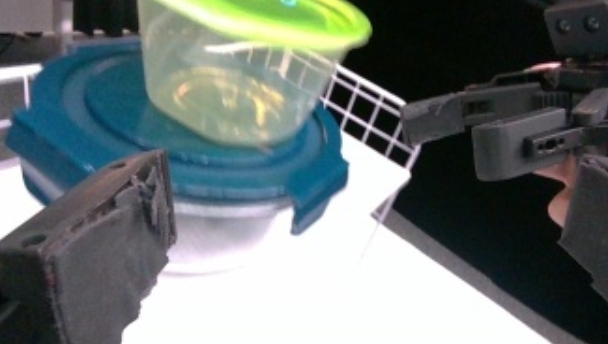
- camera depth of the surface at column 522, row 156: 16 cm.
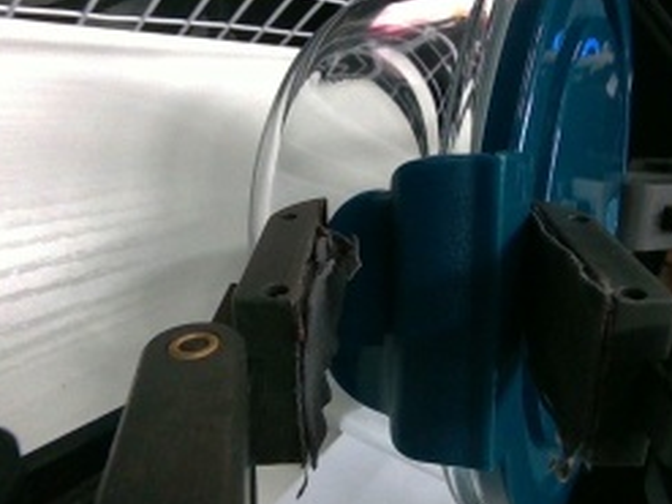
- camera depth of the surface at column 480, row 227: 9 cm.
